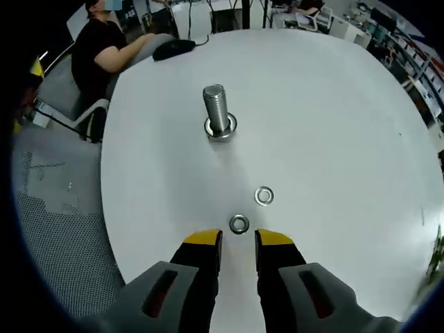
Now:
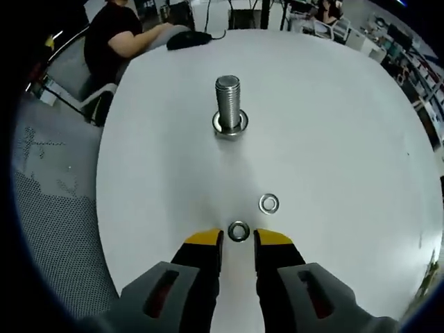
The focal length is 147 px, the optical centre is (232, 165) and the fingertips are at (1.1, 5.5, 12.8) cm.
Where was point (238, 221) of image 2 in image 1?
[238, 215]
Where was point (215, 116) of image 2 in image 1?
[206, 122]
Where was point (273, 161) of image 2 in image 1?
[265, 157]
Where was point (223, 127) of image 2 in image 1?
[214, 131]
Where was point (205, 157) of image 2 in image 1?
[201, 160]
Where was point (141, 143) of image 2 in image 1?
[139, 153]
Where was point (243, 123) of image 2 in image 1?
[232, 125]
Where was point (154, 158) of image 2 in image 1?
[153, 166]
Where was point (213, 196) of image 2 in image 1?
[212, 195]
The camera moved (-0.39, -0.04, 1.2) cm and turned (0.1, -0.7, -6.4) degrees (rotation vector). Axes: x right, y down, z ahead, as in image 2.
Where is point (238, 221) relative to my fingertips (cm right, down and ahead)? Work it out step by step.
In image 1: (238, 215)
Lens distortion: small
Corrected for the turn = (238, 215) rotated by (-0.1, 0.7, 6.4) degrees = (234, 216)
Shift in y = 216 - 221 = -5 px, too small to triangulate
Estimated depth ~ 12.8 cm
Right of the camera ~ 0.5 cm
Down from the camera ~ 5.1 cm
Offset = (right, down, depth) - fingertips = (0.5, 5.1, 12.8) - (1.1, 5.5, 12.8) = (-0.6, -0.4, 0.0) cm
Between the fingers? yes
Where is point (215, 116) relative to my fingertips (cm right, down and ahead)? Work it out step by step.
In image 1: (206, 122)
Lens distortion: small
Corrected for the turn = (206, 122) rotated by (-0.1, 0.7, 6.4) degrees = (213, 120)
Shift in y = 120 - 116 = 4 px, too small to triangulate
Estimated depth ~ 15.0 cm
Right of the camera ~ -1.8 cm
Down from the camera ~ -5.2 cm
Offset = (right, down, depth) - fingertips = (-1.8, -5.2, 15.0) - (1.1, 5.5, 12.8) = (-2.9, -10.7, 2.2) cm
Between the fingers? no
